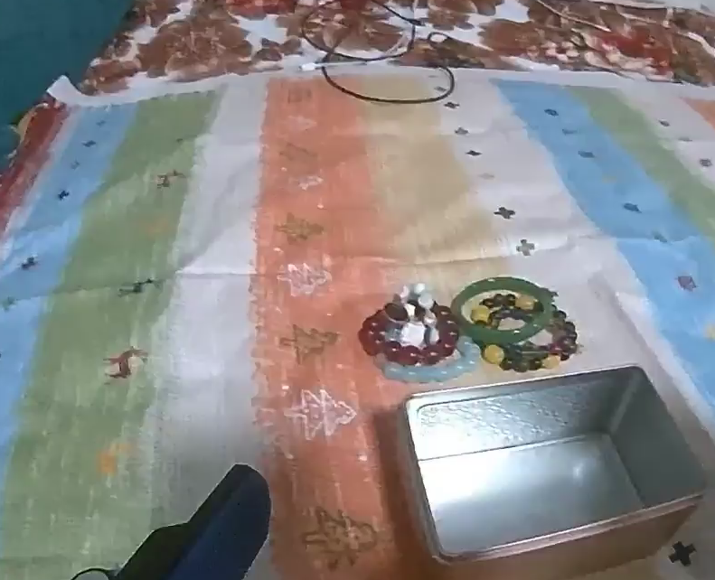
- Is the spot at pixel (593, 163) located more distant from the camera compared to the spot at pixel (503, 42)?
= no
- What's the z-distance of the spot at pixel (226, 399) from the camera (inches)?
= 13.6
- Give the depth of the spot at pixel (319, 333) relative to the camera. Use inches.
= 15.3
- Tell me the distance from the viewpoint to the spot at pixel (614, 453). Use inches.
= 11.8
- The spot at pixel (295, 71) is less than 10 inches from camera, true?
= no
